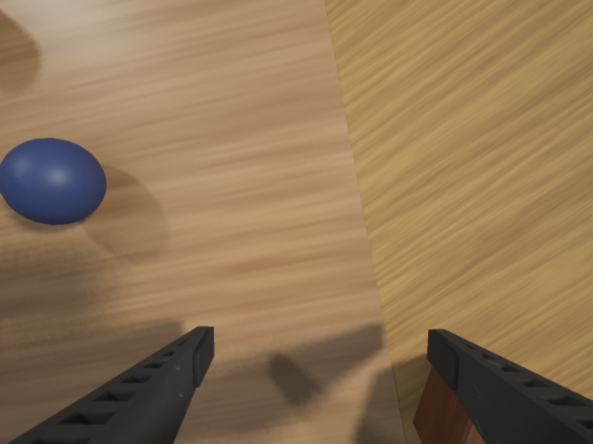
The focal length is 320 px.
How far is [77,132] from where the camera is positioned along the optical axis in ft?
0.449

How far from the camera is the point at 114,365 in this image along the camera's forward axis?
0.145m

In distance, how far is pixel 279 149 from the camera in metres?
0.134

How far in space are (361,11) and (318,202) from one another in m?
0.079

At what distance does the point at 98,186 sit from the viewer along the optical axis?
122 millimetres

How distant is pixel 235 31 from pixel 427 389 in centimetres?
17.0

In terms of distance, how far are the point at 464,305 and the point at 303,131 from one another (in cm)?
10.1

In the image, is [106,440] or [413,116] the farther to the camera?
[413,116]

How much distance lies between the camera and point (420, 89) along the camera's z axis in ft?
0.427

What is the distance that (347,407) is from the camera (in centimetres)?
14.1

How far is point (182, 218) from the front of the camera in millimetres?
138

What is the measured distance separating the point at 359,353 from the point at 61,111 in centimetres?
16.5

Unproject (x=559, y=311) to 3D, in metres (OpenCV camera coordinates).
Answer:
(0.111, 0.038, 0.135)

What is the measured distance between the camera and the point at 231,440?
0.476 feet

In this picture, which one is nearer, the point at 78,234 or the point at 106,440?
the point at 106,440

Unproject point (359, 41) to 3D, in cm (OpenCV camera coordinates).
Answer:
(2.5, -7.4, 13.0)
